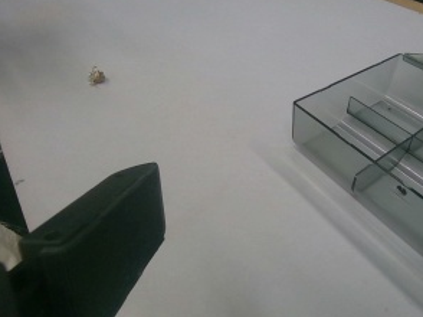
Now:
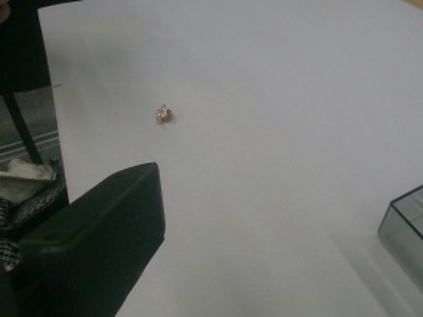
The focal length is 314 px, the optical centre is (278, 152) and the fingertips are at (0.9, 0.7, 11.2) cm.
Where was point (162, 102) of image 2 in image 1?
[93, 66]
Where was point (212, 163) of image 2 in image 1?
[145, 110]
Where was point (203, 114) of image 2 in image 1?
[135, 74]
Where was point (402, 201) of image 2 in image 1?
[305, 100]
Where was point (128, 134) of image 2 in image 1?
[61, 96]
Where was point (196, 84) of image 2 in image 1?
[127, 51]
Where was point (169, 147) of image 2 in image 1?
[103, 103]
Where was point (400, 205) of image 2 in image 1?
[305, 104]
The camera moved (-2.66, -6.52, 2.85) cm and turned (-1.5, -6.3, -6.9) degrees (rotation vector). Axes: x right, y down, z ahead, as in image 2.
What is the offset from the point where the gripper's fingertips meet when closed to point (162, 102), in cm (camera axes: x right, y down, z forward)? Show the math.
Same point in image 1: (93, 66)
Lens distortion: small
With the camera's turn undone = (93, 66) rotated by (1.5, 6.3, 6.9) degrees = (147, 43)
Disparity in y = 43 - 102 = -59 px
Pixels from centre = 43 - 152 = -109 px
Depth = (focal length × move down - pixels from centre × move ahead) / disparity = (314 × (-6.52) - (-109) × 2.85) / (-59) = (-2047.28 - (-310.65)) / (-59) = -1736.63 / (-59) = 29.4 cm
Right of the camera = (x - centre x) × depth / focal length = (162 - 278) × 29.4 / 314 = -10.9 cm
Down from the camera = (y - centre y) × depth / focal length = (102 - 152) × 29.4 / 314 = -4.7 cm
Offset = (right, down, depth) - fingertips = (-10.9, -4.7, 29.4) - (0.9, 0.7, 11.2) = (-11.8, -5.4, 18.2) cm
Between the fingers? no
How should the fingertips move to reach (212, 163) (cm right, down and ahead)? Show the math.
Same point in image 1: (145, 110)
Lens distortion: small
With the camera's turn undone = (145, 110) rotated by (1.5, 6.3, 6.9) degrees = (190, 90)
Disparity in y = 90 - 163 = -73 px
Pixels from centre = 90 - 152 = -62 px
Depth = (focal length × move down - pixels from centre × move ahead) / disparity = (314 × (-6.52) - (-62) × 2.85) / (-73) = (-2047.28 - (-176.7)) / (-73) = -1870.58 / (-73) = 25.6 cm
Right of the camera = (x - centre x) × depth / focal length = (212 - 278) × 25.6 / 314 = -5.4 cm
Down from the camera = (y - centre y) × depth / focal length = (163 - 152) × 25.6 / 314 = 0.9 cm
Offset = (right, down, depth) - fingertips = (-5.4, 0.9, 25.6) - (0.9, 0.7, 11.2) = (-6.3, 0.2, 14.4) cm
Between the fingers? no
